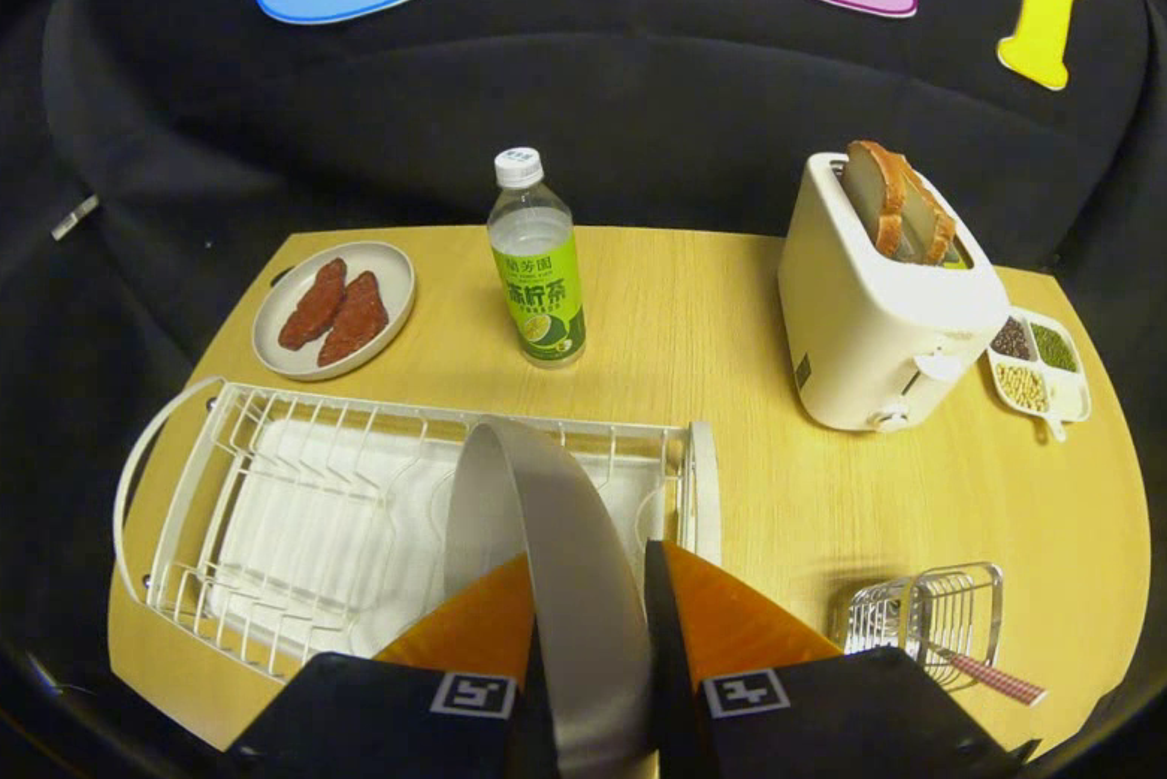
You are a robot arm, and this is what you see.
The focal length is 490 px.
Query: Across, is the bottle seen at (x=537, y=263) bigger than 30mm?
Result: yes
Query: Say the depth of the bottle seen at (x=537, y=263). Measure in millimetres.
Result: 323mm
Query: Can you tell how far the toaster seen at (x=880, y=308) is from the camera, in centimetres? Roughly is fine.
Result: 26cm
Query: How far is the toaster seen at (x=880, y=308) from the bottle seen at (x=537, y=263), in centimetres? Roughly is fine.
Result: 22cm
